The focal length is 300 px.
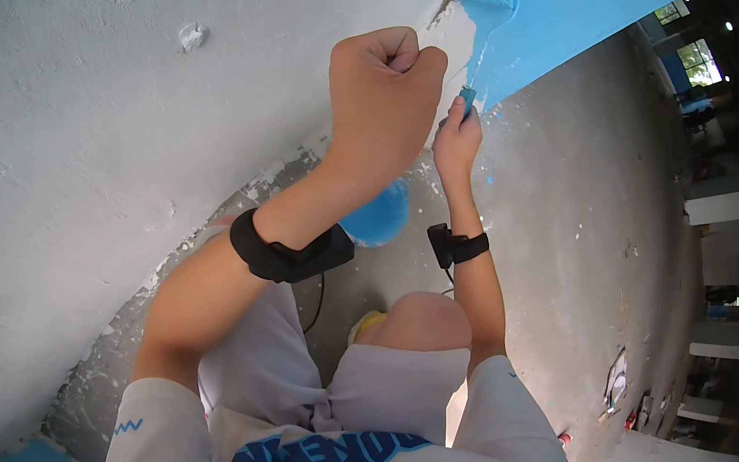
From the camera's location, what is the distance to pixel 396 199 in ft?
2.066

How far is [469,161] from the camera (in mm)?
390

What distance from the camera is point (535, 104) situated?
1051mm

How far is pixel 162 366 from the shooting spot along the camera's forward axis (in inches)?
7.71

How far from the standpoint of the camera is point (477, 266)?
0.401 metres

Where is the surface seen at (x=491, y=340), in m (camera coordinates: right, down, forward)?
(0.180, 0.157, 0.383)

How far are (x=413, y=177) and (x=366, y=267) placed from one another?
27.6 cm

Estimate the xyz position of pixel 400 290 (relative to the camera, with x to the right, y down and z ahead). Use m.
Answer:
(0.081, 0.153, 0.746)

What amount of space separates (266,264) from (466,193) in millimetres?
299

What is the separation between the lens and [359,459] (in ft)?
0.785

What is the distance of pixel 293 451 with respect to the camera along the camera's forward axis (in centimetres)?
22.2

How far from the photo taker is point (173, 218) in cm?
40.0

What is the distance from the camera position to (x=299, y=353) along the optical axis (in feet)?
1.049

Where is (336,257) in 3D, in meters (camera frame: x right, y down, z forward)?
(-0.027, 0.022, 0.242)

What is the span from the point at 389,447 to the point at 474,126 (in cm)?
42.4
